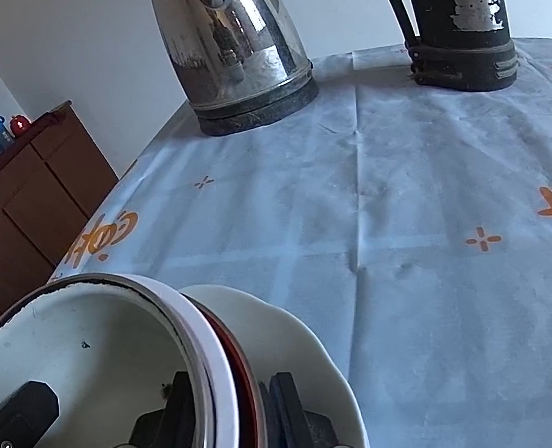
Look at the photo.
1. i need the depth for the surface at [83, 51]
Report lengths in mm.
approximately 1745 millimeters
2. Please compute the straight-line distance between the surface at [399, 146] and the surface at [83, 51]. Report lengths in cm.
approximately 207.7 centimeters
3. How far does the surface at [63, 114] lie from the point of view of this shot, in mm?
approximately 1931 millimeters
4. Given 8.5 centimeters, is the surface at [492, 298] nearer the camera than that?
no
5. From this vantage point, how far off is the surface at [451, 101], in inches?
approximately 13.0 inches
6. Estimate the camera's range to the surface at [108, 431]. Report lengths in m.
approximately 0.118 meters
